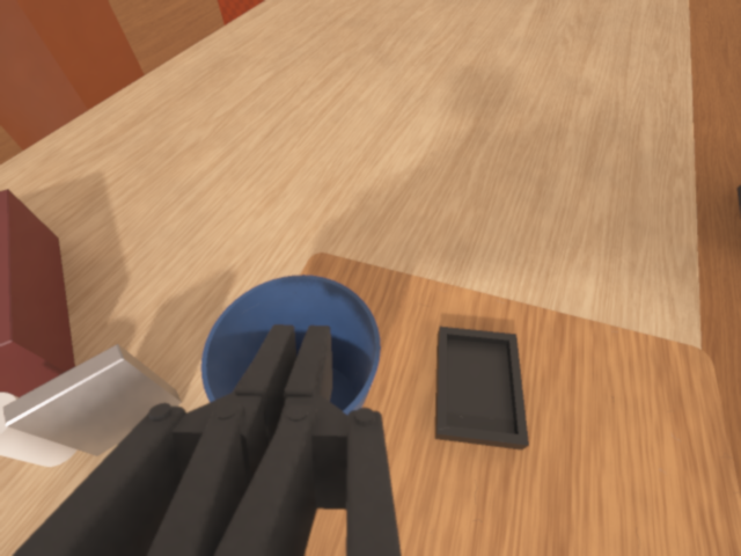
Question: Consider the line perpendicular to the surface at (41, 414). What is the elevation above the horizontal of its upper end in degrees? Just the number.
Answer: 1

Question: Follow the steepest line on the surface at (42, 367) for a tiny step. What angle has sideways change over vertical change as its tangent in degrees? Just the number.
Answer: 0

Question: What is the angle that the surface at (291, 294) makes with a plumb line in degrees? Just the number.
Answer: 8

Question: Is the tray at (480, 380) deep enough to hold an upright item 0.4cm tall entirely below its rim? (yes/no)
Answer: yes

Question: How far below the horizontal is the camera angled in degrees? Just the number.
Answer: 54

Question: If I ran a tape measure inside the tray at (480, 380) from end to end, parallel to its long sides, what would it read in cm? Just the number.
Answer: 6.6

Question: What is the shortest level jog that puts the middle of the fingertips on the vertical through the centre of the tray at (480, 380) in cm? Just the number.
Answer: 10.5

